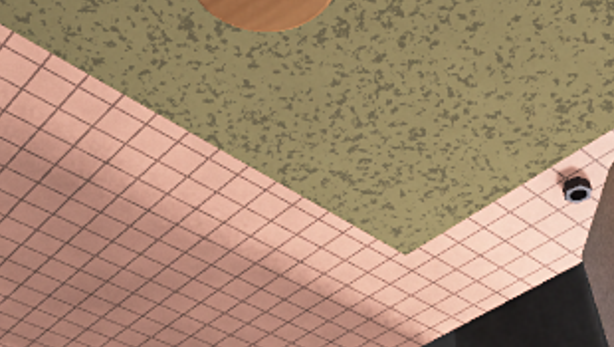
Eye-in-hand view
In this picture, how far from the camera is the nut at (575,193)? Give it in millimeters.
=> 320 mm
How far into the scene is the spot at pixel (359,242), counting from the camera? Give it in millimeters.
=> 348 mm
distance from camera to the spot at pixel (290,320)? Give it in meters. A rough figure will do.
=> 0.39 m
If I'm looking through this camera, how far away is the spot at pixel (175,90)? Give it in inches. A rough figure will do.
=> 11 in
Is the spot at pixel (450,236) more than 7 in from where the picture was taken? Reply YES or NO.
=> YES
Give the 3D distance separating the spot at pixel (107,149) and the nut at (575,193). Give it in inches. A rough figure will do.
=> 7 in
